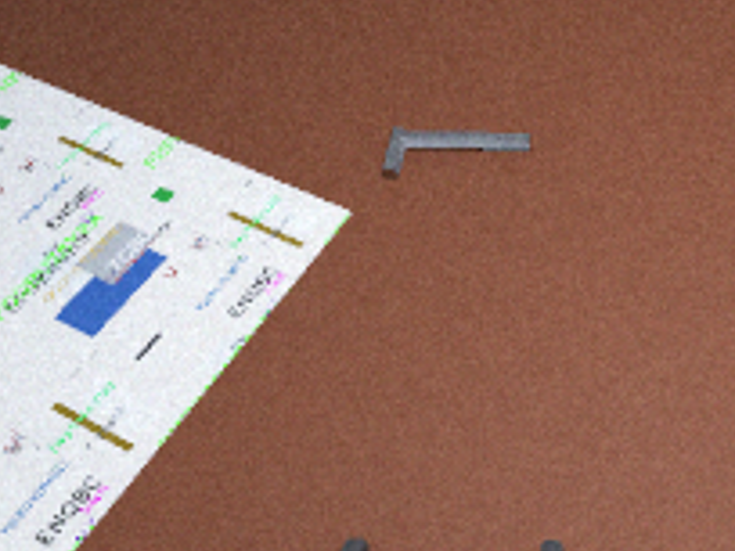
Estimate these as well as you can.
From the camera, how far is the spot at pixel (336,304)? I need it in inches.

16.0 inches

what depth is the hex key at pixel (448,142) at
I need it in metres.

0.436 metres

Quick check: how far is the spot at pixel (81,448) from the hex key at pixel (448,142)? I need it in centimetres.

19.4 centimetres

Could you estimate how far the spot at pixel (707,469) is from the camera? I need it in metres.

0.328 metres

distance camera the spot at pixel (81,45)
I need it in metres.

0.537 metres

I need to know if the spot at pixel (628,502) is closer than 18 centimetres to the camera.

no

